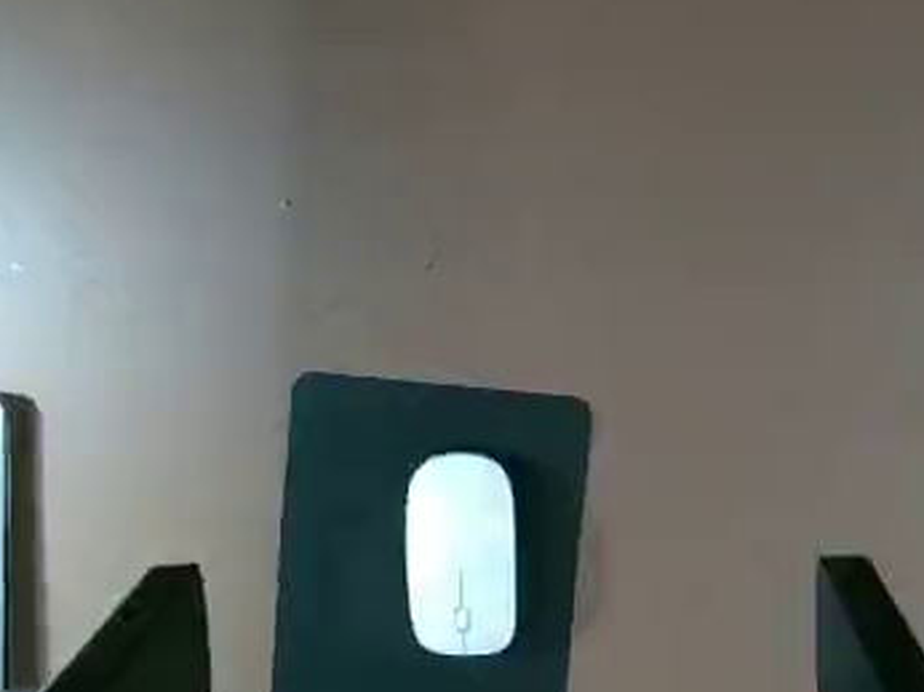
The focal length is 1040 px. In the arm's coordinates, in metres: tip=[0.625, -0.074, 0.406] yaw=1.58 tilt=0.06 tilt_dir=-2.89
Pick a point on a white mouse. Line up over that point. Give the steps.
White mouse: at (457, 490)
Spot straight below the gripper: (575, 261)
Gap right in the image ≈ -0.061 m
Gap up in the image ≈ -0.114 m
Image right, in the arm's axes = (cos(yaw), sin(yaw)) = (cos(1.58), sin(1.58)) = (-0.009, 1.000)
Image up, in the arm's axes = (-sin(yaw), cos(yaw)) = (-1.000, -0.009)
Move = gap right × image right + gap up × image up = -0.061 × (-0.009, 1.000) + (-0.114) × (-1.000, -0.009) = (0.115, -0.060) m
Target = tip + move = (0.625, -0.074) + (0.115, -0.060) = (0.740, -0.134) m
Distance to move = √(0.115² + (-0.060)²) = 0.130 m
Lined up before moving (within 0.02 m)? 0.130 ≥ 0.02, so no
